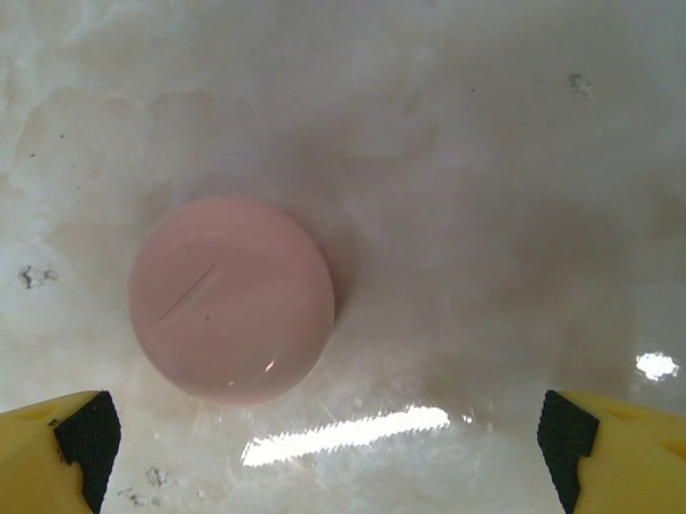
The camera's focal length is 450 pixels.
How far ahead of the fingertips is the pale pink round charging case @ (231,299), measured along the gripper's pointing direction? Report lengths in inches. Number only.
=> 1.2
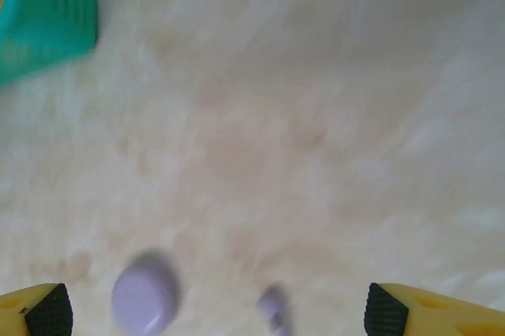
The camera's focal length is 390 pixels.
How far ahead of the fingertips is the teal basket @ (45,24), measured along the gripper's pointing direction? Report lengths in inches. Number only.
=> 8.6
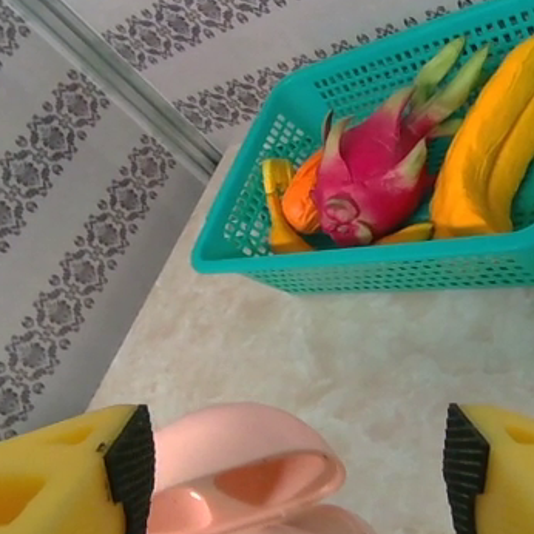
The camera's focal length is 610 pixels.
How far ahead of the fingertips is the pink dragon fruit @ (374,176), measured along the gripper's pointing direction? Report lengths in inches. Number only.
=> 15.9
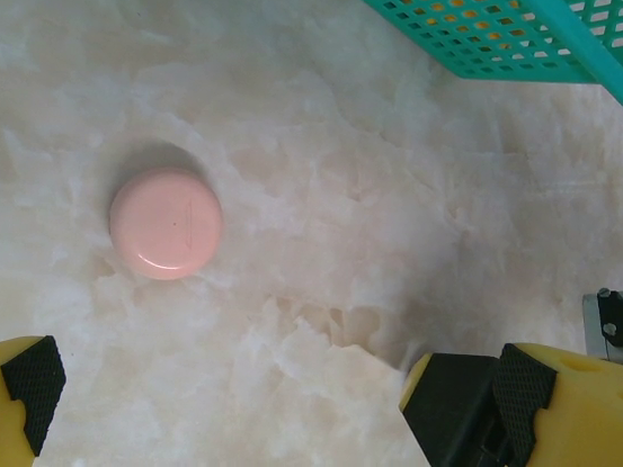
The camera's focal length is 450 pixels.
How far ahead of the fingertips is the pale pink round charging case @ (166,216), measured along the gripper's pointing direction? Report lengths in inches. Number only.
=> 3.8
